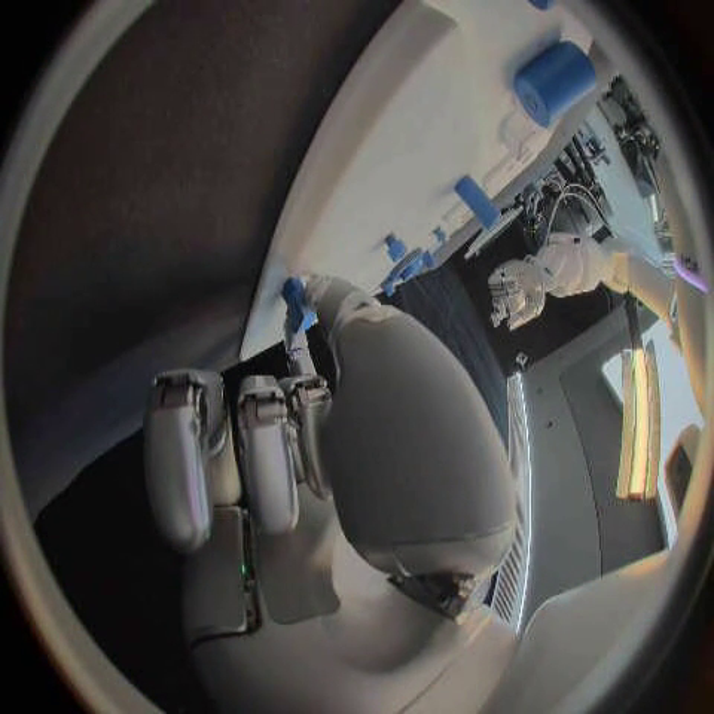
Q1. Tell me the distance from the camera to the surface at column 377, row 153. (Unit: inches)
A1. Around 2.5 inches.

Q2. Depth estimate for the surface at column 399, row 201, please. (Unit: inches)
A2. 4.1 inches.

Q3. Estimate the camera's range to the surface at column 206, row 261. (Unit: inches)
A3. Approximately 3.0 inches.

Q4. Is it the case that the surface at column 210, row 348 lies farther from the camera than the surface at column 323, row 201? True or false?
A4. True.

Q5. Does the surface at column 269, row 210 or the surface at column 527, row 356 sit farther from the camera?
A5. It would be the surface at column 527, row 356.

